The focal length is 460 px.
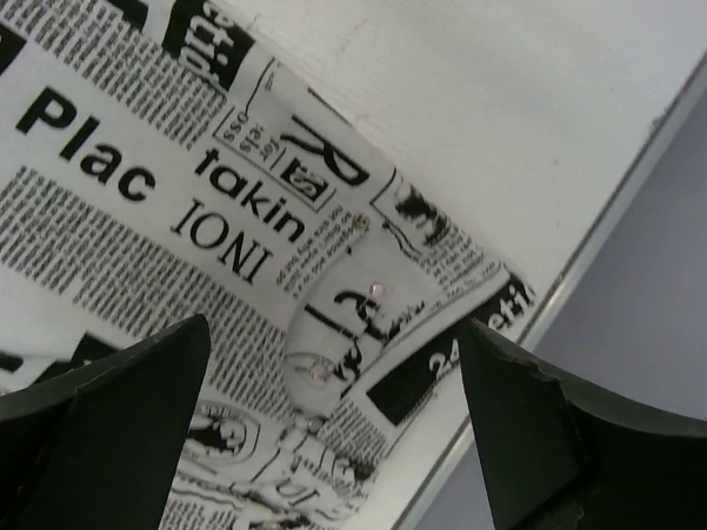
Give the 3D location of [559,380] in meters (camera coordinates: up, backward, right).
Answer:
(-0.023, -0.093, 0.042)

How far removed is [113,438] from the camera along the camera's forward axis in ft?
0.293

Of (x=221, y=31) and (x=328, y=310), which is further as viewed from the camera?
(x=328, y=310)

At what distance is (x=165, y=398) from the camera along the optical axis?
4.46 inches

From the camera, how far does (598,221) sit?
262 mm

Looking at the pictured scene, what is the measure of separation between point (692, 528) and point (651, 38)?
265mm

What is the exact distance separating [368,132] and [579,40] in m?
0.117

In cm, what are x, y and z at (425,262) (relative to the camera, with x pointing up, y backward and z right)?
(0.1, -24.5, 3.8)

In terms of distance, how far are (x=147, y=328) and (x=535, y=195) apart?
0.685ft

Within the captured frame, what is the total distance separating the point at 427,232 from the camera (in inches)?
9.20

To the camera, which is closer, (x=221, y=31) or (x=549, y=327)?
(x=221, y=31)

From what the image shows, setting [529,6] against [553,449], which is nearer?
[553,449]

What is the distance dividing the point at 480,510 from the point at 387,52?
0.287 m

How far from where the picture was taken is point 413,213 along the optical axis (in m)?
0.231

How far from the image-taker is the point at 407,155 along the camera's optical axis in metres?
0.230

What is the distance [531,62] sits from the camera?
0.756 feet

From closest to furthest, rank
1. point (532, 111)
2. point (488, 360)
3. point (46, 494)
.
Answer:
point (46, 494), point (488, 360), point (532, 111)

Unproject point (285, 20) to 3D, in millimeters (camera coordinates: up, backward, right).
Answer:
(108, -206, -30)

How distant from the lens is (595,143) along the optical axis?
24.8cm

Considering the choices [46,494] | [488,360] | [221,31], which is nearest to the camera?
[46,494]

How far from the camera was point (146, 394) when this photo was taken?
10.3 centimetres

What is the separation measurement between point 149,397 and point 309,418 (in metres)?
0.149

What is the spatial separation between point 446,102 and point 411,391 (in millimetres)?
156
